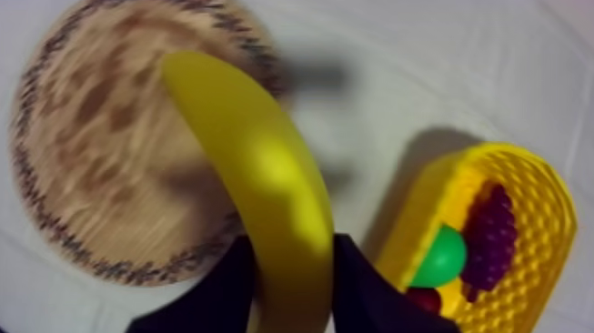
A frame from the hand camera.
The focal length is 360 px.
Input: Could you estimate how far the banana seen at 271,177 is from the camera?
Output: 4.0 inches
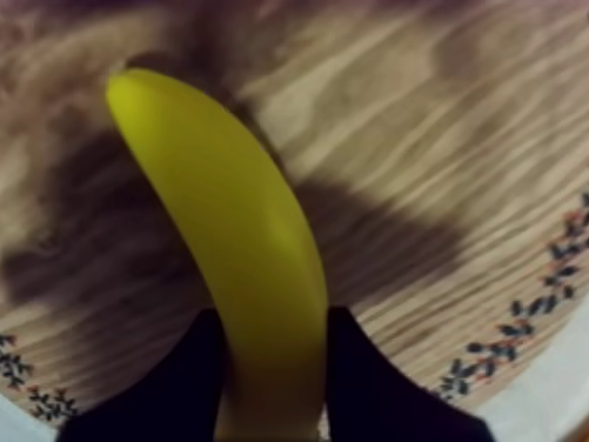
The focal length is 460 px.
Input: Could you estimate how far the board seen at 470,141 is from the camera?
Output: 5.6 inches
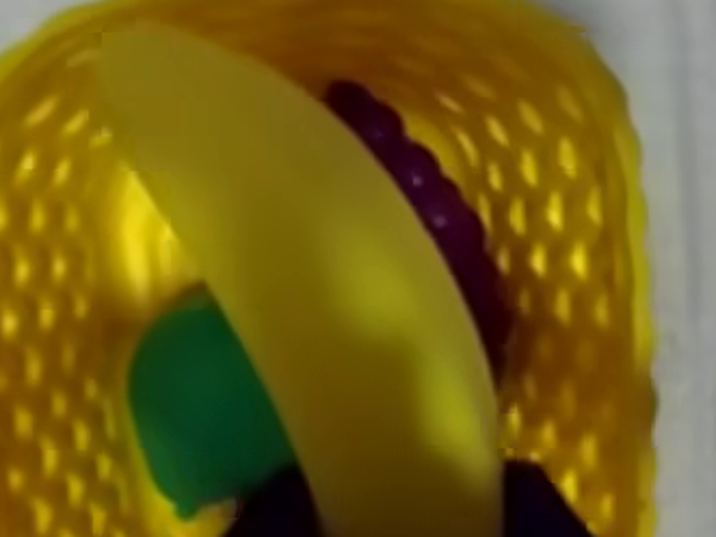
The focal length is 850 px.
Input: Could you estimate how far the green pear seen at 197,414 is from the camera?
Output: 9.0 inches
